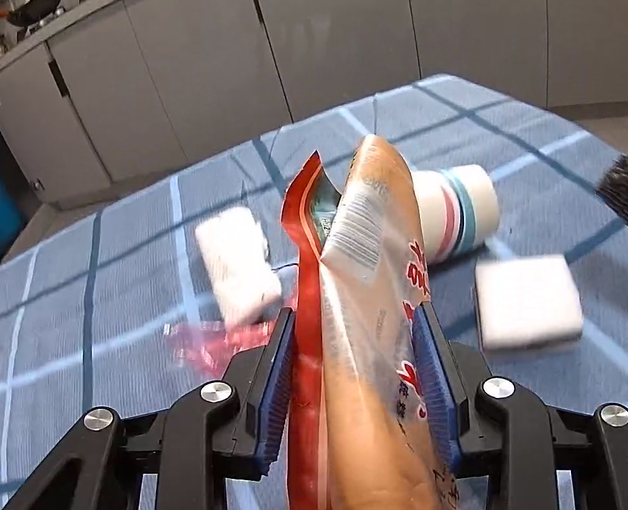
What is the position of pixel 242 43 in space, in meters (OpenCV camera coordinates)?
(-0.228, -0.622, 1.064)

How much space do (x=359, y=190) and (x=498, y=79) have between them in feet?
3.911

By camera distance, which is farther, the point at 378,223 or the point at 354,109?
the point at 354,109

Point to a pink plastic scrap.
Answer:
(207, 342)

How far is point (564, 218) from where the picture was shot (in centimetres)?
25.2

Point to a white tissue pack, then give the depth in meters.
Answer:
(236, 263), 0.273 meters

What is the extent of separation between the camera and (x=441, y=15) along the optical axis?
3.097 ft

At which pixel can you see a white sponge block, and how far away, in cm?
(528, 302), 18.9 cm

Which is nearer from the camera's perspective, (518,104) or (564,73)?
(518,104)

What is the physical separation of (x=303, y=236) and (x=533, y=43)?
1221 millimetres

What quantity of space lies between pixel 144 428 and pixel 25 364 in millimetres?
315

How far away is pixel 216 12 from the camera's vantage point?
3.269 feet

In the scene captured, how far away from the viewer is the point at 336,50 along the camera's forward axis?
1060 mm

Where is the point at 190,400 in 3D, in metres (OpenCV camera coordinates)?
(-0.026, 0.031, 0.078)

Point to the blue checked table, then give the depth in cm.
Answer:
[32, 309], 33.8 cm

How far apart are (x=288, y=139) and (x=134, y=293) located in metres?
0.228

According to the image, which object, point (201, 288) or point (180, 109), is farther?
point (180, 109)

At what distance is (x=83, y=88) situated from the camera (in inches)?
46.83

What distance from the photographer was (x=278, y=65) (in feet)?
3.646

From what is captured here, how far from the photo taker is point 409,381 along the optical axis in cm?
10.4

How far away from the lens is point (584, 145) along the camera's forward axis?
299 millimetres
